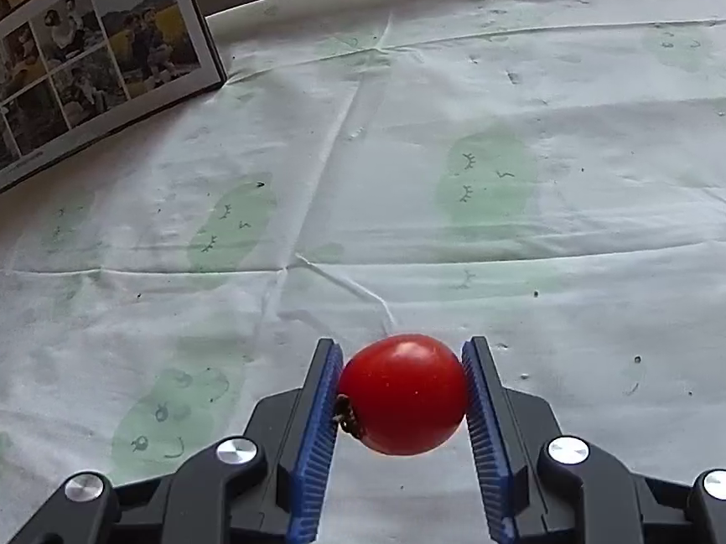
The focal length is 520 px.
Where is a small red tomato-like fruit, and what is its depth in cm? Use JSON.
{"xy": [404, 385], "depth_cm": 10.2}
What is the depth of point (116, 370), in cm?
19.1
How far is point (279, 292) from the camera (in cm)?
20.0
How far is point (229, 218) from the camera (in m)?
0.245
